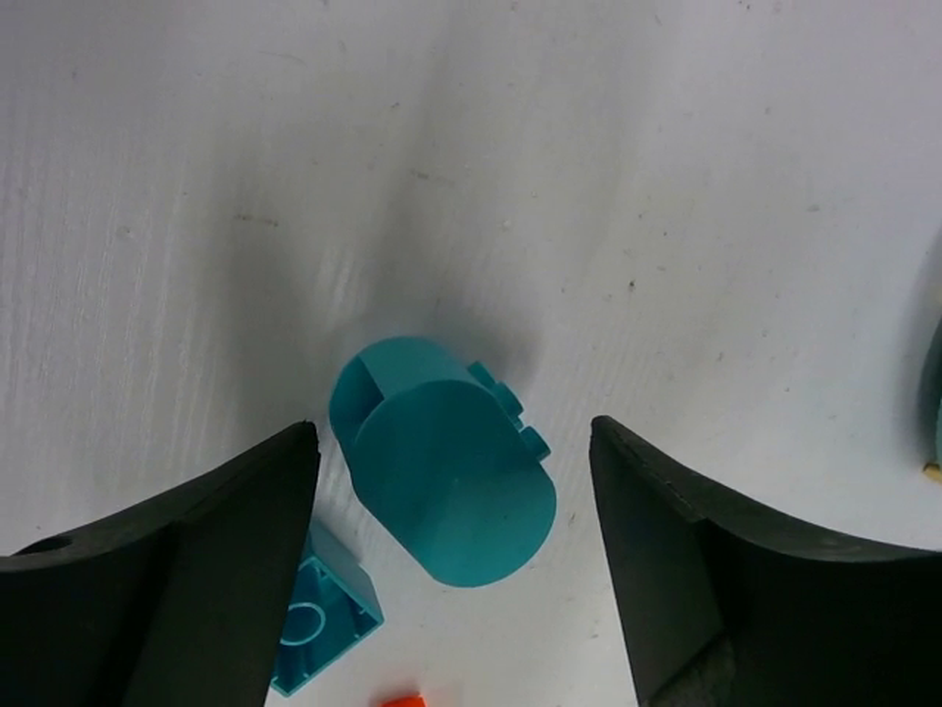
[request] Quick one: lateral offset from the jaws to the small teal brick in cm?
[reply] left by 3.4
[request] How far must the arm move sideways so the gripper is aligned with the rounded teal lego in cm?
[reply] left by 0.2
